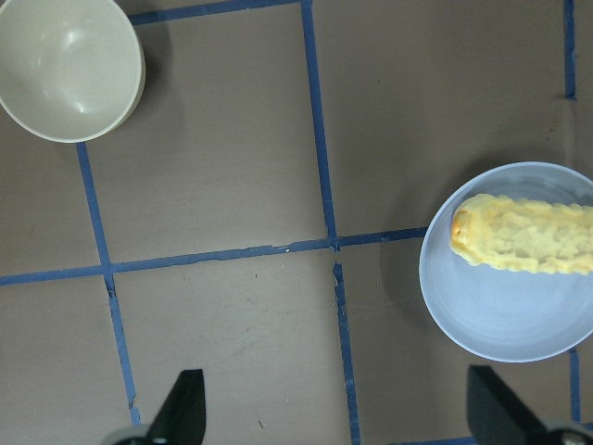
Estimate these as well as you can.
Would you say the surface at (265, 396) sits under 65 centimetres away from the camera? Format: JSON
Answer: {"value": true}
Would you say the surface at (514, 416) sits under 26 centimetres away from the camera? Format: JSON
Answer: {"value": true}
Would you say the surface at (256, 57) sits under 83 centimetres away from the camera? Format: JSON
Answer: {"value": true}
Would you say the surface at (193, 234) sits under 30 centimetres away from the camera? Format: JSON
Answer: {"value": false}
